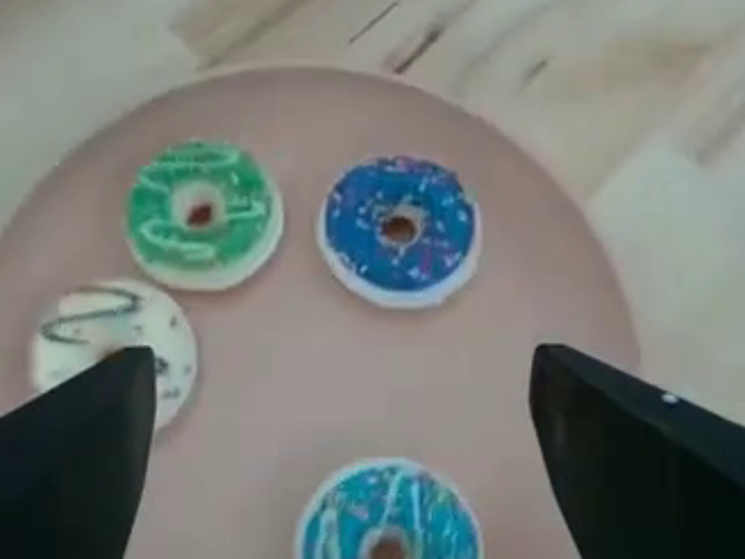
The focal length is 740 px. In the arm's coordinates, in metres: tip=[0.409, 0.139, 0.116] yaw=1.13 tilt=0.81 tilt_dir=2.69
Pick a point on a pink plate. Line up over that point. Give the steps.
Pink plate: at (562, 305)
Spot straight below the gripper: (316, 490)
Error right in the picture ≈ 0.073 m
Error up in the picture ≈ 0.051 m
Picture right, in the arm's axes = (cos(yaw), sin(yaw)) = (cos(1.13), sin(1.13)) = (0.427, 0.904)
Picture up, in the arm's axes = (-sin(yaw), cos(yaw)) = (-0.904, 0.427)
Move = error right × picture right + error up × picture up = 0.073 × (0.427, 0.904) + 0.051 × (-0.904, 0.427) = (-0.015, 0.088) m
Target = tip + move = (0.409, 0.139) + (-0.015, 0.088) = (0.394, 0.227) m
Distance to move = √((-0.015)² + 0.088²) = 0.089 m
Lined up before the move (within 0.02 m)? 0.089 ≥ 0.02, so no
